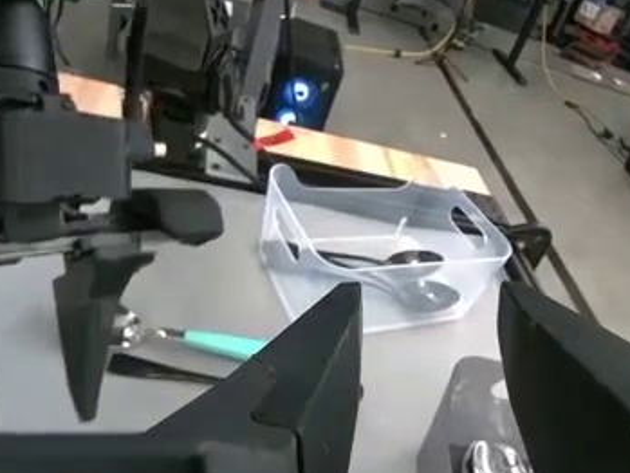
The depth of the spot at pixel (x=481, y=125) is 3388mm.
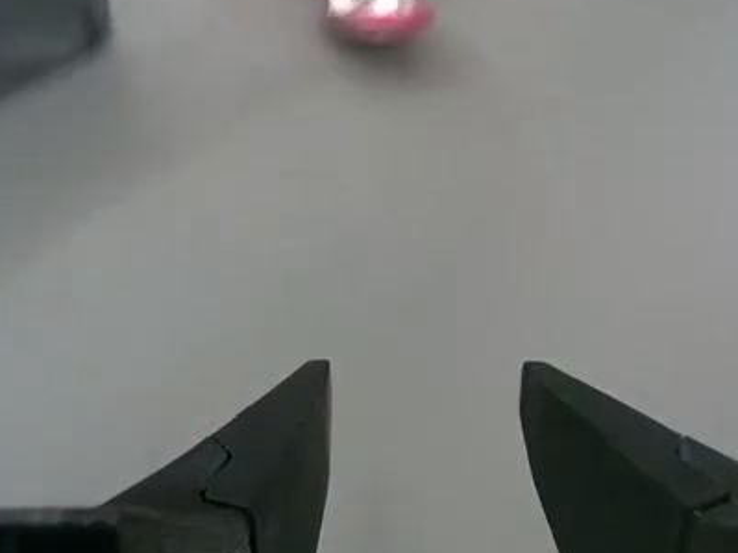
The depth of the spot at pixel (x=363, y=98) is 263mm.
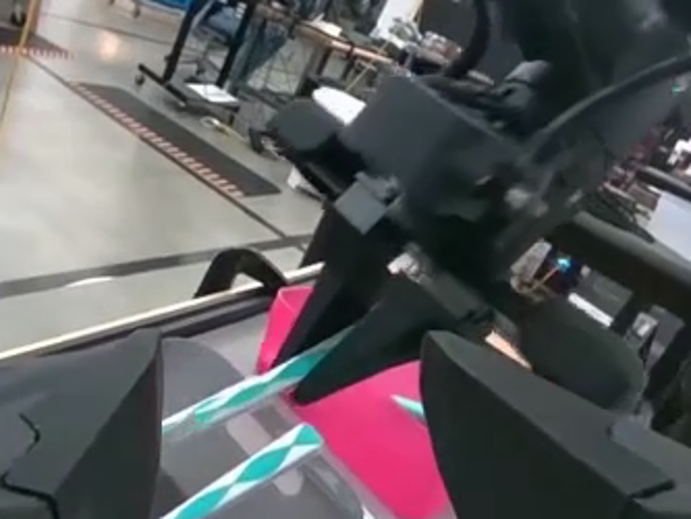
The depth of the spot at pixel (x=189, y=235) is 2810mm.
